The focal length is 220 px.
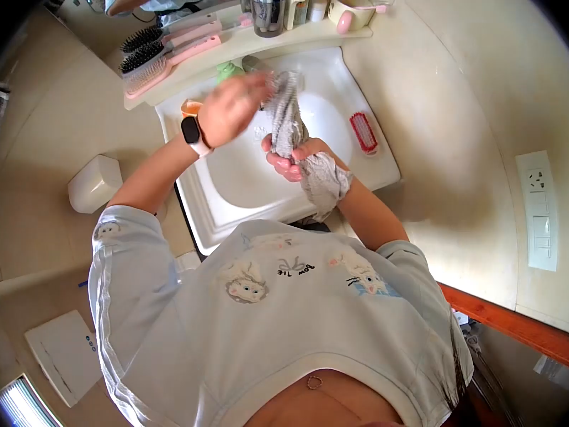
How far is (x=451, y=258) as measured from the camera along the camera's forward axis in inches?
17.71

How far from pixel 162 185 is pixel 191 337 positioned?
199 millimetres

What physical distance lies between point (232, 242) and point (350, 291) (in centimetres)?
21.8

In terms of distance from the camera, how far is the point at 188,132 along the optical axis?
25.5cm

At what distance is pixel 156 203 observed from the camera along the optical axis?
273mm

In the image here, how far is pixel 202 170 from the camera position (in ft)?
1.961

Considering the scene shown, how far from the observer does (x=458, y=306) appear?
42.7cm

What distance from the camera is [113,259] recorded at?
0.197 m

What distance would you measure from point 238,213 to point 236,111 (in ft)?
1.291

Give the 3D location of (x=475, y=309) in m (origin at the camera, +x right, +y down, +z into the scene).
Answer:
(0.501, 0.239, 0.358)

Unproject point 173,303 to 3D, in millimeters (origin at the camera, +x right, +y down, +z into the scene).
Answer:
(-115, 90, 189)

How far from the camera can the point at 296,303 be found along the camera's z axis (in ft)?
0.670

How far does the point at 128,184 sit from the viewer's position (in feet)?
0.788

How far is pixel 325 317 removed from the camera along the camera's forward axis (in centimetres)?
18.6

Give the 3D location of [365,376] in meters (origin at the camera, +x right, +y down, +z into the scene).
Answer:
(0.068, 0.136, 0.135)

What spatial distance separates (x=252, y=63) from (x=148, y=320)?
56.5 cm
